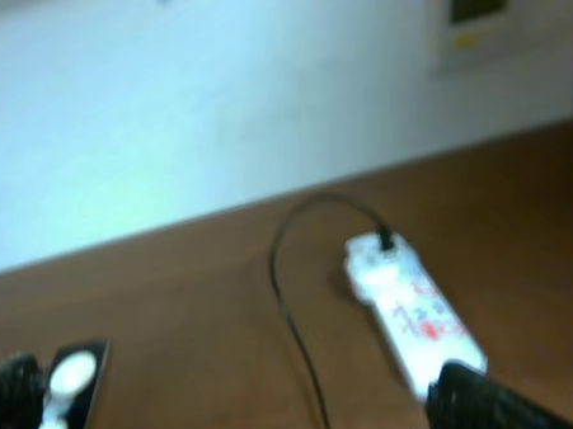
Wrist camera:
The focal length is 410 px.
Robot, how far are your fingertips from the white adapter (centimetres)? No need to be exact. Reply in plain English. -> About 33 centimeters straight-line.
